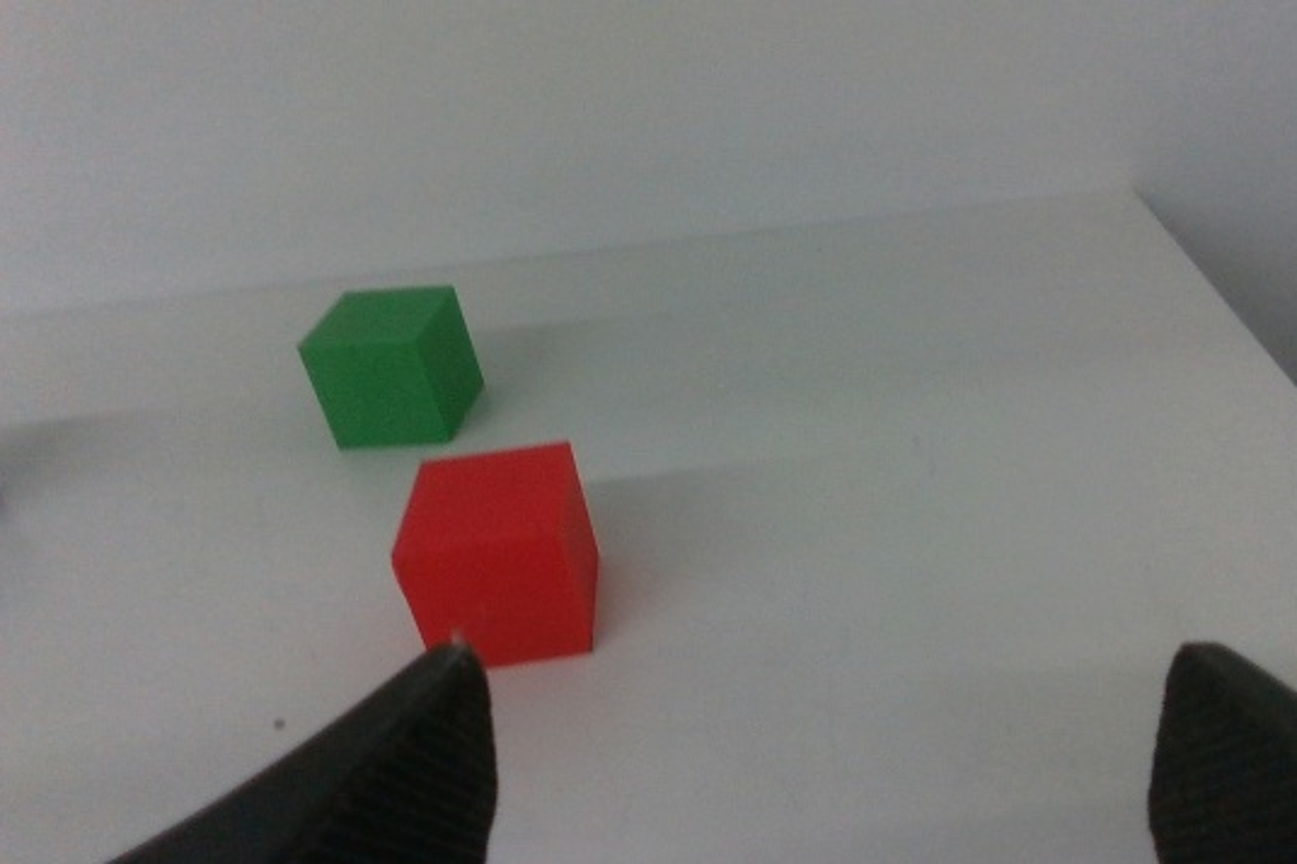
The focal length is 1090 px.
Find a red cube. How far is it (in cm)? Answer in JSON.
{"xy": [497, 555], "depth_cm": 32.0}
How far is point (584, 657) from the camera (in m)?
0.34
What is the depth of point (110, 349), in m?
0.55
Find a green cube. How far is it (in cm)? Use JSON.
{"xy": [388, 366], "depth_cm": 44.8}
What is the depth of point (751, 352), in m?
0.50
